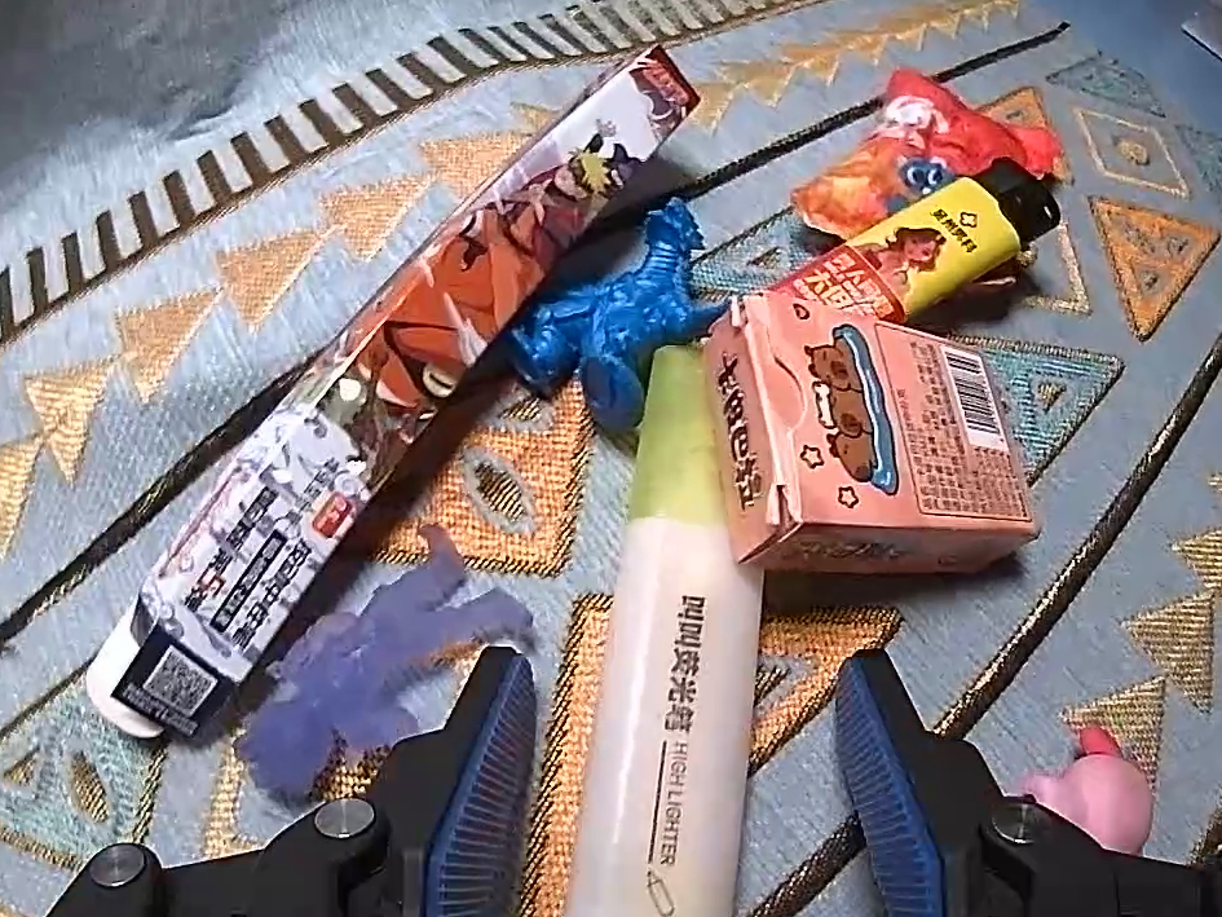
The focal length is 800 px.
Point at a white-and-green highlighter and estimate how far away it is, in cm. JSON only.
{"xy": [675, 702], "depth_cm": 10.6}
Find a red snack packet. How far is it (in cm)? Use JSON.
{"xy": [927, 153], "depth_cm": 17.6}
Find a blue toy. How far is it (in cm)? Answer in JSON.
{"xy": [617, 321], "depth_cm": 14.2}
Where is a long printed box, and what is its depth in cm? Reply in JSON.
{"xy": [417, 392], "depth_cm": 12.8}
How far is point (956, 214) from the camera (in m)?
0.159
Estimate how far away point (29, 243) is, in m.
0.141
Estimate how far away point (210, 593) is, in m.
0.106
